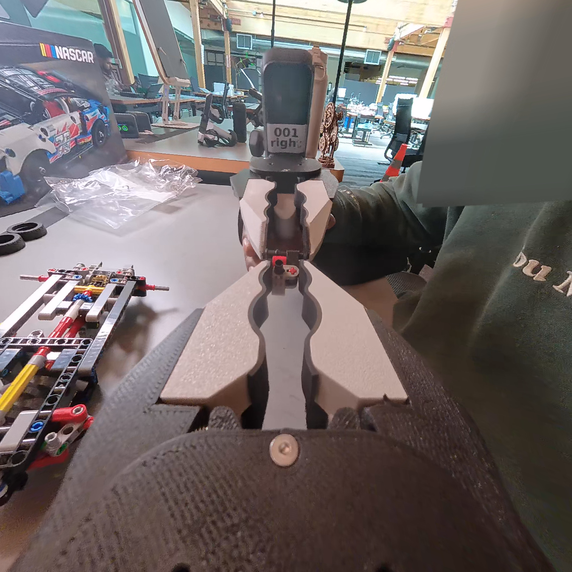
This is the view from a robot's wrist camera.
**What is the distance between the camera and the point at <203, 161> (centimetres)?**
About 62.6 centimetres

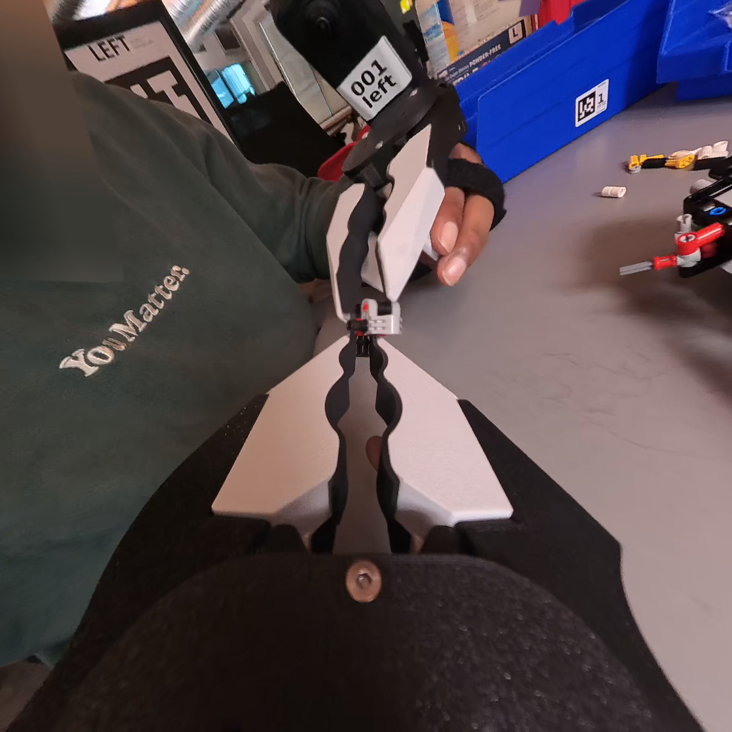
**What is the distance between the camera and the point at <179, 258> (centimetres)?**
About 25.6 centimetres

